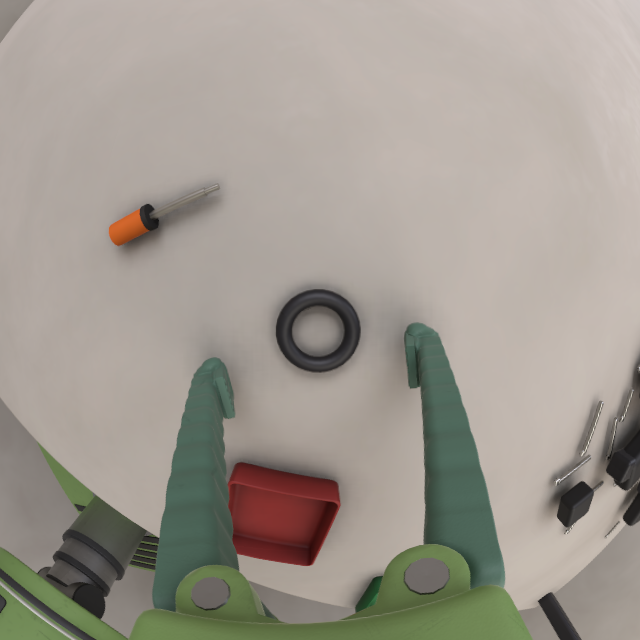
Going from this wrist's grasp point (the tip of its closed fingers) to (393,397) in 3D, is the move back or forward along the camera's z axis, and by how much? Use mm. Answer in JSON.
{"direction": "forward", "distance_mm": 28}

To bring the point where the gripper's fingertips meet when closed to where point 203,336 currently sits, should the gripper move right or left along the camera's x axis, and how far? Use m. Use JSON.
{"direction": "left", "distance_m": 0.100}

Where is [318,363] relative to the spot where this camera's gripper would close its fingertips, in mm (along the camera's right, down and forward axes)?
(1, 0, 6)

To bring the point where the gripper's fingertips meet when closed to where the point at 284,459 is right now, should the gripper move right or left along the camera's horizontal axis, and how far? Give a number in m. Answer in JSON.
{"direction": "left", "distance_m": 0.033}

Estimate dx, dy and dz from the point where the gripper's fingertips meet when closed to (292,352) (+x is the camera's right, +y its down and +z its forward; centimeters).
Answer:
(-1.9, -1.0, 0.4)

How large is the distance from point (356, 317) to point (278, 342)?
0.215ft

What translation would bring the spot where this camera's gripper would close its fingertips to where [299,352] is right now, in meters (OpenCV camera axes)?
(-0.014, -0.009, 0.006)

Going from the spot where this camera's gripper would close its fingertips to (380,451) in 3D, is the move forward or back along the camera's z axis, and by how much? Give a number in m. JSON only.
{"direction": "forward", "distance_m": 0.040}

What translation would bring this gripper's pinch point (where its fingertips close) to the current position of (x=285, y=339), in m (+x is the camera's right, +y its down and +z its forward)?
(-0.025, -0.020, 0.001)

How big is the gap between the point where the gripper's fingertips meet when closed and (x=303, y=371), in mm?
26

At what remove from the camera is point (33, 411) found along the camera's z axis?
0.849 ft

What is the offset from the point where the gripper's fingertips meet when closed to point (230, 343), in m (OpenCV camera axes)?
(-0.075, -0.015, 0.015)

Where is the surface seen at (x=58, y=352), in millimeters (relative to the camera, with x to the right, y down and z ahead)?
(-302, 38, 244)

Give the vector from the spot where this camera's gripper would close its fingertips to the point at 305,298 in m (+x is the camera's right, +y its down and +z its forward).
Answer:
(-0.009, -0.052, -0.004)

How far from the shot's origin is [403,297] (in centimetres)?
24.2

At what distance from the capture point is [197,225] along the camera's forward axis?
8.90 inches

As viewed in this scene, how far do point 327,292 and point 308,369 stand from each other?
0.211 feet

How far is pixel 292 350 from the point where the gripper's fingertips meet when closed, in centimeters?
2.3

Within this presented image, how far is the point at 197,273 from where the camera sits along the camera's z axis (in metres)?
0.234

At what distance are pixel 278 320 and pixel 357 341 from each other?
6.6 cm
